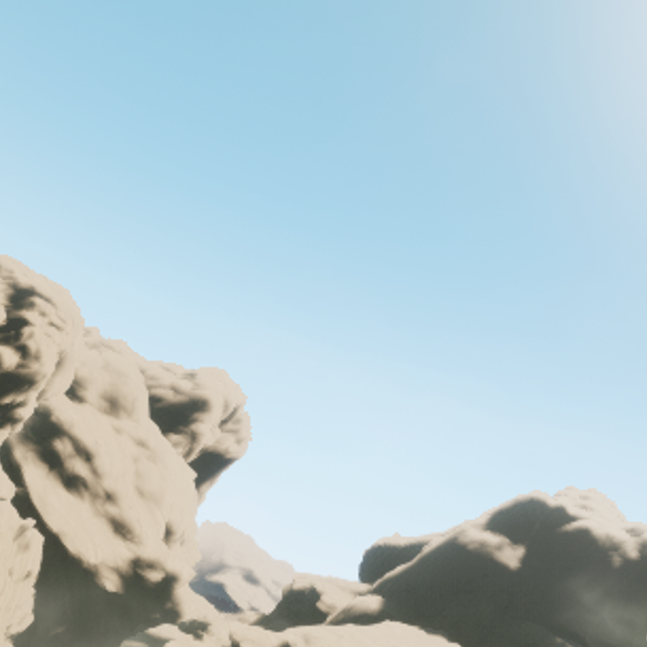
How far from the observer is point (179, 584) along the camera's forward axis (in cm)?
7792

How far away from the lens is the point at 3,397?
6151 cm

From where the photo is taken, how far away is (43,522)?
74374 mm

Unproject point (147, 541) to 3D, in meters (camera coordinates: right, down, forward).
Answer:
(-19.96, 25.97, 79.02)

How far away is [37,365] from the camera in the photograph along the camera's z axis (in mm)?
63335

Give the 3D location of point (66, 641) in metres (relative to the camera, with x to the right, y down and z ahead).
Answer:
(-26.48, 33.85, 70.95)

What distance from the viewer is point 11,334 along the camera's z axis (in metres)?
63.3

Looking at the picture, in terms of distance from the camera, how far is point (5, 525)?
196ft

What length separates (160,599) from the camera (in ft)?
251

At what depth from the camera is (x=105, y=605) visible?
74.7m

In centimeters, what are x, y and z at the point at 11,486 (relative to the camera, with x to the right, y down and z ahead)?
(-2691, 1496, 6193)

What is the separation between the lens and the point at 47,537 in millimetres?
73341
